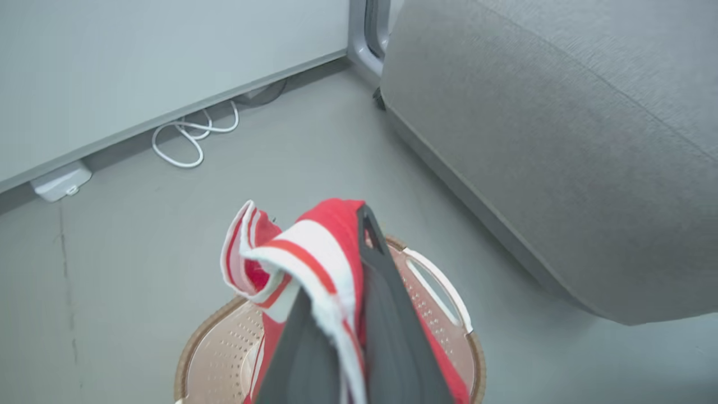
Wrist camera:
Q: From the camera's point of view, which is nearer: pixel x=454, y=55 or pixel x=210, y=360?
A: pixel x=210, y=360
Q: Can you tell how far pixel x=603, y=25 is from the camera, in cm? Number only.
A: 27.6
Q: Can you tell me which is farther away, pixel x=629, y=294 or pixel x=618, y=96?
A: pixel x=629, y=294
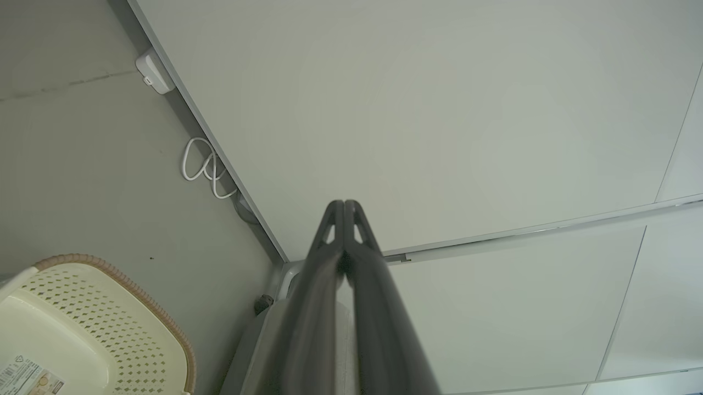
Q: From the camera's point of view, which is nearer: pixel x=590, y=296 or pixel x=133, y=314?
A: pixel x=133, y=314
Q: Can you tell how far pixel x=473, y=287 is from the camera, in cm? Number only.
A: 96.6
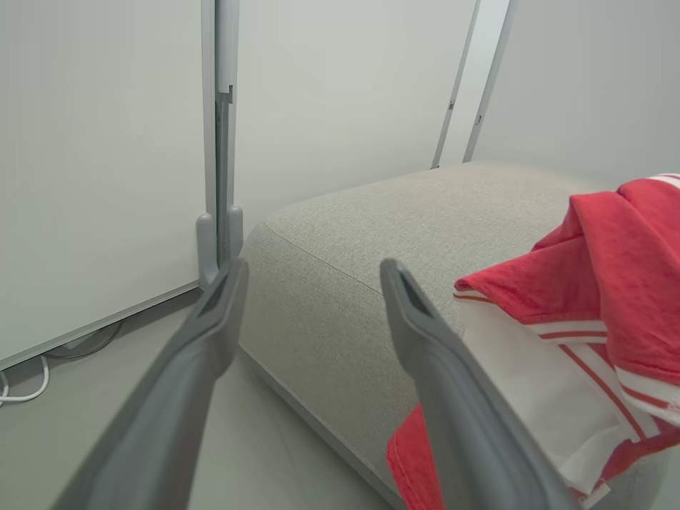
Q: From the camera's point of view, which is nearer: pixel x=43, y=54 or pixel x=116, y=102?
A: pixel x=43, y=54
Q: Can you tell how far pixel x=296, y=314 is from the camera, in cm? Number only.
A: 46.1
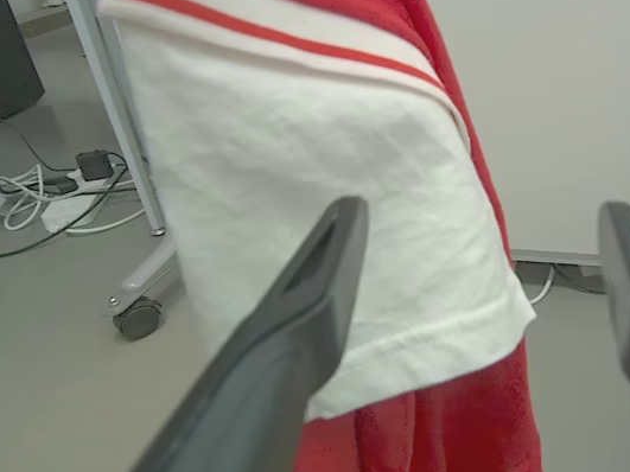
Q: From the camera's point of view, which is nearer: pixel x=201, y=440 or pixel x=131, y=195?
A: pixel x=201, y=440
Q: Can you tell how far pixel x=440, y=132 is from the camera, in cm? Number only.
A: 14.8
